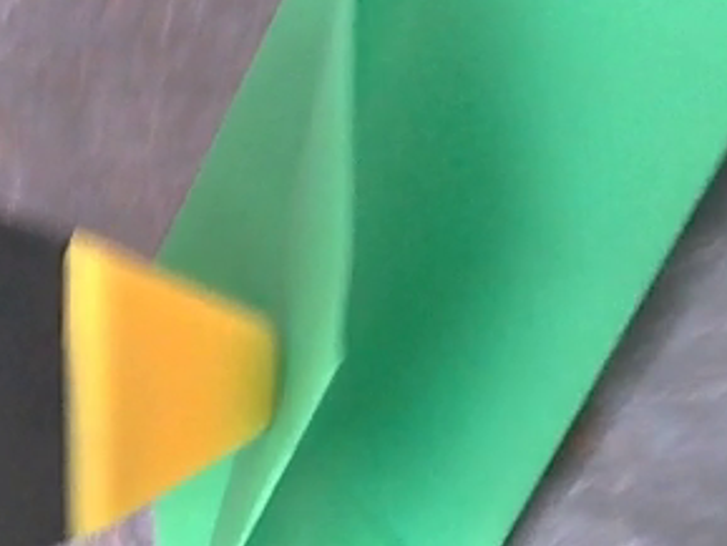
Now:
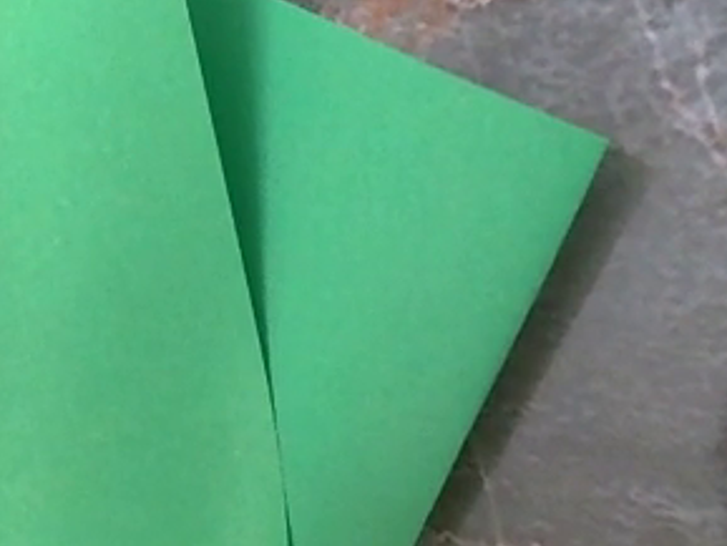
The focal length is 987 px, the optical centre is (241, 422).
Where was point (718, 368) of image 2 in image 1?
out of view
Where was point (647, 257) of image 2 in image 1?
out of view
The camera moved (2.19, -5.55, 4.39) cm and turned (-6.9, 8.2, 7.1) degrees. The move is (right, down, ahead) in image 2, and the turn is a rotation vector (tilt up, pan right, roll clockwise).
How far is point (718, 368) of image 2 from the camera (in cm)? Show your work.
Same point in image 1: out of view, so can't triangulate
Depth by eye ≈ 7.3 cm
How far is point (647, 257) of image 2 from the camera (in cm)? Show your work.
Same point in image 1: out of view, so can't triangulate
Depth by eye ≈ 7.5 cm
